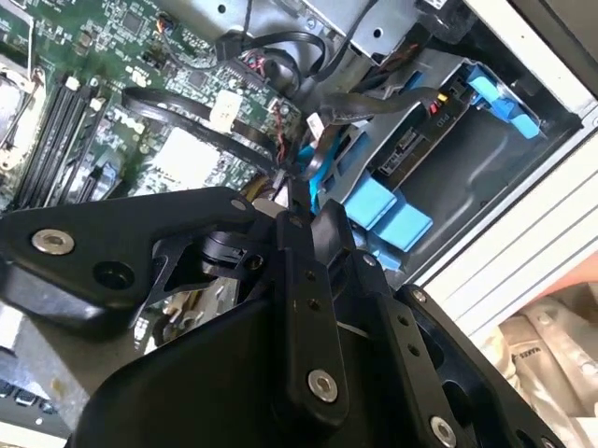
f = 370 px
Question: Can you tell how far the spot at pixel (437, 158) is from the camera?
A) 0.27 metres
B) 0.05 metres
C) 0.16 metres
D) 0.09 metres
Answer: A)

Question: camera to the spot at pixel (295, 375) distance pls
A) 0.04 metres
B) 0.06 metres
Answer: B)

Question: the depth at the spot at pixel (89, 278)?
A) 0.06 metres
B) 0.04 metres
C) 0.11 metres
Answer: A)

